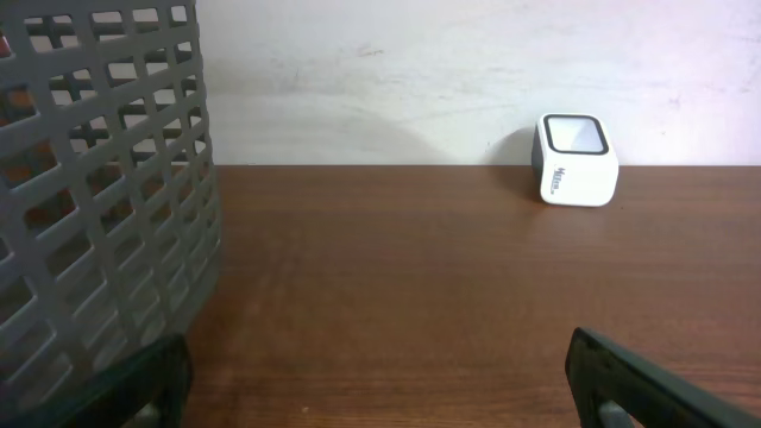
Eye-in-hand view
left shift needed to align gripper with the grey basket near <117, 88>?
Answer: Yes.
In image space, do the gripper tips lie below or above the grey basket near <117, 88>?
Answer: Below.
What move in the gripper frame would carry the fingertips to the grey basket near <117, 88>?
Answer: 14.1cm to the left; 4.3cm up; 14.2cm forward.
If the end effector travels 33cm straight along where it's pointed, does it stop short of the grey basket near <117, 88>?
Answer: No.
